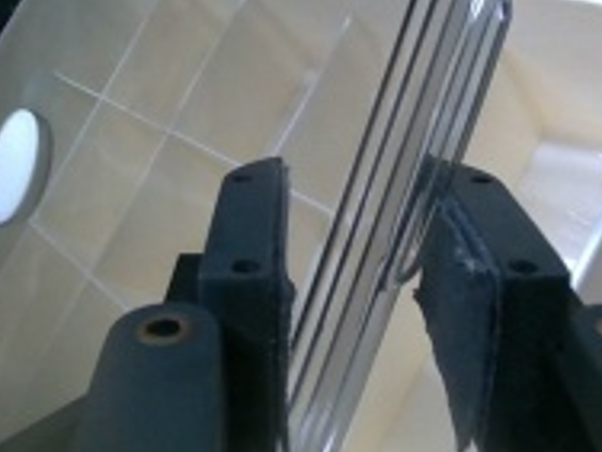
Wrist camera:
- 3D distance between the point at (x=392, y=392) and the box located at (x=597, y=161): 0.10 m.
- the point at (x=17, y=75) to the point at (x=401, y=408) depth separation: 0.10 m.
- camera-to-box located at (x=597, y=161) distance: 0.21 m.
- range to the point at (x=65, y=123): 0.32 m.
